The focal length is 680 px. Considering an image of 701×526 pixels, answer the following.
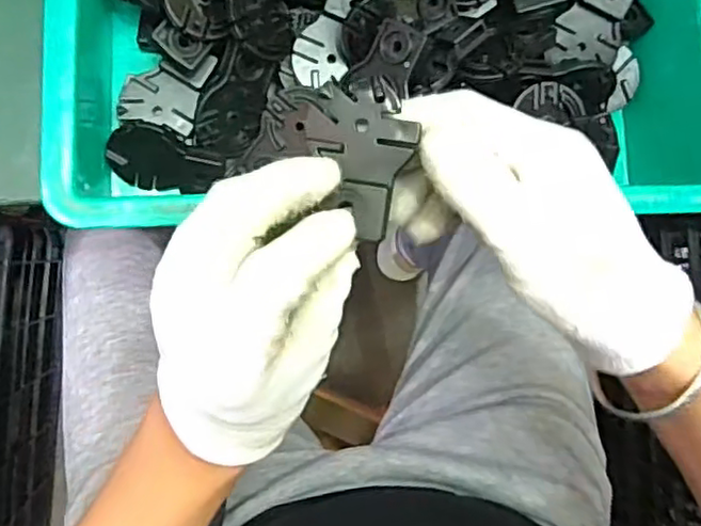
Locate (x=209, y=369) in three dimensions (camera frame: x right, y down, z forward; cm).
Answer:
(-5.0, 3.6, 24.2)

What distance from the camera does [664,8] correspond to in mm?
374

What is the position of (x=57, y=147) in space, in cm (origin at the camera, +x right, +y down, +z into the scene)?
(-13.3, -5.3, 29.4)

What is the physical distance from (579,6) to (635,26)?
0.156ft

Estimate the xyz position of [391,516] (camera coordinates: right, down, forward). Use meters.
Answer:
(0.024, 0.157, 0.459)

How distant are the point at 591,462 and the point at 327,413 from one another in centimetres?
58.0

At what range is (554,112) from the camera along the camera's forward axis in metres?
0.361

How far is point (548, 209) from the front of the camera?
0.252 m

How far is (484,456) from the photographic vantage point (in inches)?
21.51

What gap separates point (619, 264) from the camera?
0.840ft

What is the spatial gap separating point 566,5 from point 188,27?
0.206m

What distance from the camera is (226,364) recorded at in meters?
0.237

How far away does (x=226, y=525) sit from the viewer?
484 millimetres

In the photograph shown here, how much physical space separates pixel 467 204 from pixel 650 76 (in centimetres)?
21.4

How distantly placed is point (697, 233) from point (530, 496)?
0.313 meters

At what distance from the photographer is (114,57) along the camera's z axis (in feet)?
1.216

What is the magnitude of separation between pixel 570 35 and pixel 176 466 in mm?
299

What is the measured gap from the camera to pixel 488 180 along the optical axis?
0.248m
